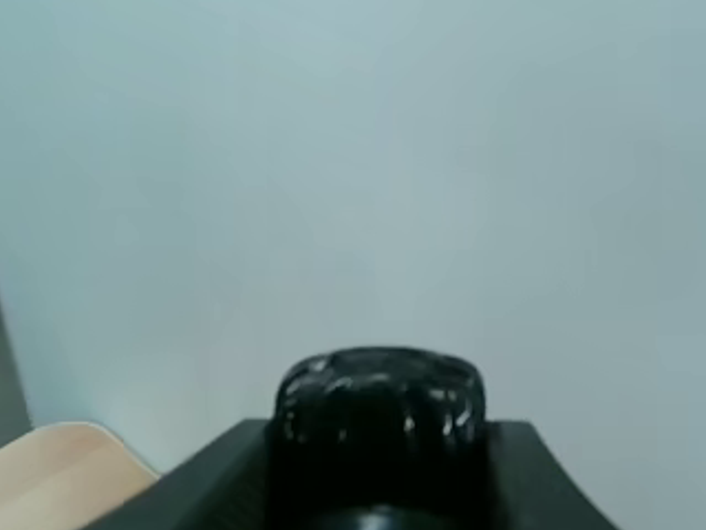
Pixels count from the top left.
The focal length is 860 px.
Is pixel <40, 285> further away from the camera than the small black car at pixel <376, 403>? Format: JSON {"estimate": true}
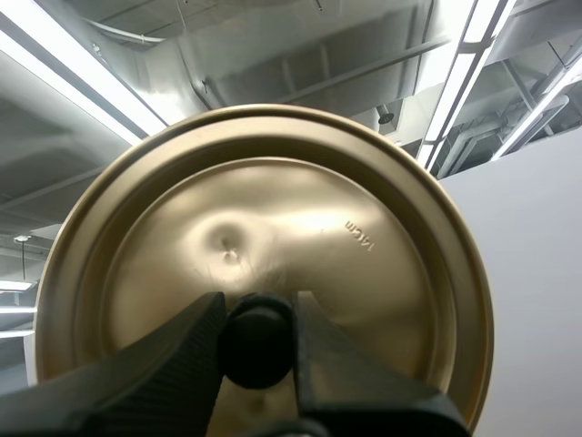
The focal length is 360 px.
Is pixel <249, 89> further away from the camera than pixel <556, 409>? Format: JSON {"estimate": true}
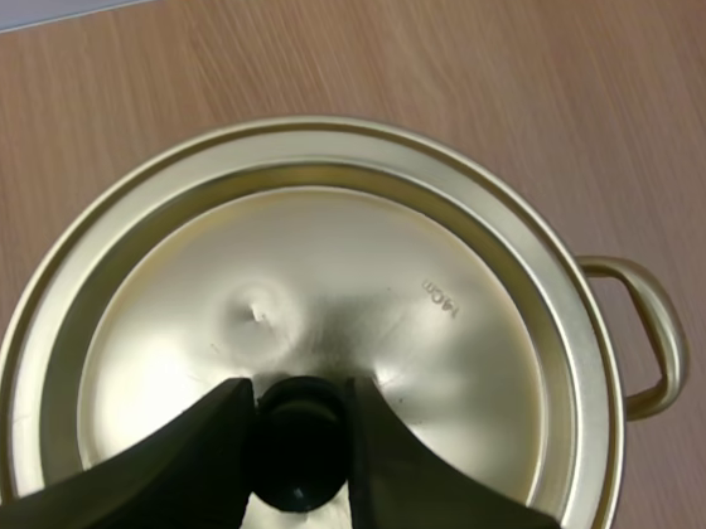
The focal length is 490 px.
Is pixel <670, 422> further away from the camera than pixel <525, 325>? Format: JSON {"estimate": true}
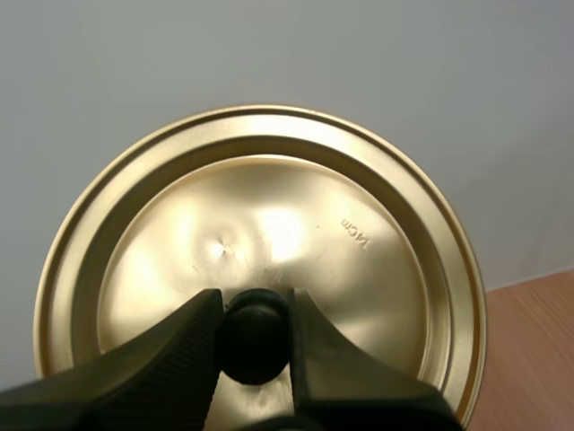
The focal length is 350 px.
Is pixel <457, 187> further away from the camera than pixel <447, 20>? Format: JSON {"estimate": true}
